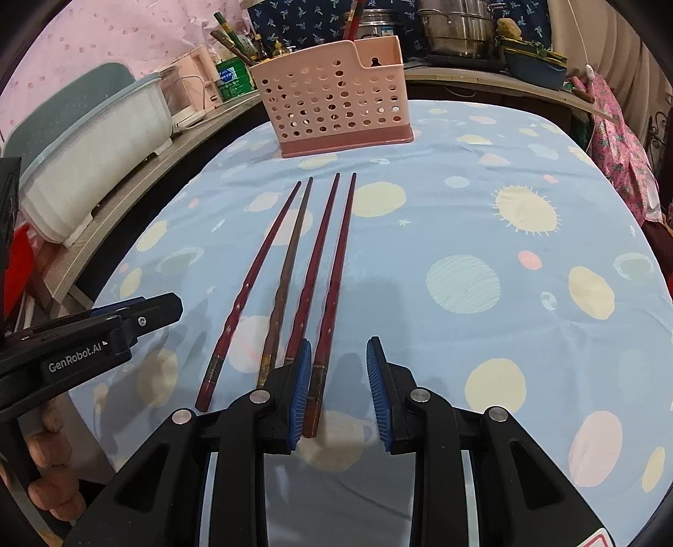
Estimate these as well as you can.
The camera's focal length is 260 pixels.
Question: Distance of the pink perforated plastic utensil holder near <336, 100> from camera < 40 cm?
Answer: Yes.

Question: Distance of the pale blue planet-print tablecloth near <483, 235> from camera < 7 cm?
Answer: No.

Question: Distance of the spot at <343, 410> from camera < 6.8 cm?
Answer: No.

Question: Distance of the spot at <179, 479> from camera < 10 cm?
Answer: Yes.

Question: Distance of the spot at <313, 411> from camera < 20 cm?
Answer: Yes.

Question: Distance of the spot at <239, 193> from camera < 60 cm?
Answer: Yes.

